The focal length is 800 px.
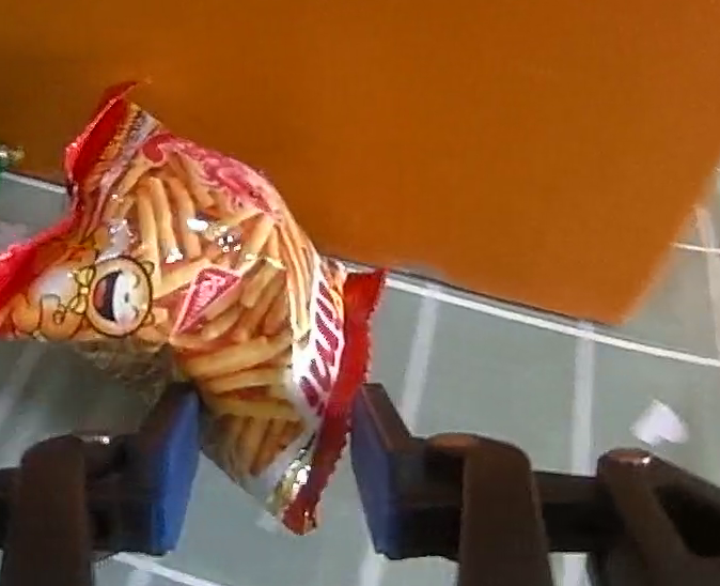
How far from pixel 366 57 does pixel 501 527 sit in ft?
0.394

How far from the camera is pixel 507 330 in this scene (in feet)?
0.718

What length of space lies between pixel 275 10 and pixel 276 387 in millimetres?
86

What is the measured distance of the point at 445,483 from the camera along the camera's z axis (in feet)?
0.326

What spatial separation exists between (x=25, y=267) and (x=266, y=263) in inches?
1.58

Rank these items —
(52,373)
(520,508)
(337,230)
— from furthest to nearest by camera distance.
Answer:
(337,230), (52,373), (520,508)

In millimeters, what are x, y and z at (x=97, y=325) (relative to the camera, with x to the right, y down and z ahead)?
(-41, 5, 120)

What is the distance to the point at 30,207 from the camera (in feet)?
0.698

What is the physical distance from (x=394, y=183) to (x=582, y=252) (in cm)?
5.3

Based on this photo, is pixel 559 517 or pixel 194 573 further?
pixel 194 573

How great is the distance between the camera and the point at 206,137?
0.196m

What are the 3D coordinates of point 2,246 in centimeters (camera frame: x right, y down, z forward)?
(-9.7, -1.1, 20.3)

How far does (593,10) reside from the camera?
15.4 centimetres

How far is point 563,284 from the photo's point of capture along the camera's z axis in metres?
0.216

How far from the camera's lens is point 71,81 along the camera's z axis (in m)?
0.189

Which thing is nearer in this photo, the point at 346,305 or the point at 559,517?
the point at 559,517

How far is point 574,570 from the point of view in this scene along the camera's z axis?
0.531 feet

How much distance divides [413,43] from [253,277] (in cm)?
7.0

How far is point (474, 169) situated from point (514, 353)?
0.054 metres

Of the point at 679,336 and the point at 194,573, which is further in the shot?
the point at 679,336

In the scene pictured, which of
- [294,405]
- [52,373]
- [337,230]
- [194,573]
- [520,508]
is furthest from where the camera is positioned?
[337,230]

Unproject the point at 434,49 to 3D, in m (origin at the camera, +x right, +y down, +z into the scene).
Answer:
(0.017, -0.052, 0.167)

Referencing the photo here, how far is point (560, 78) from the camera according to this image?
168mm
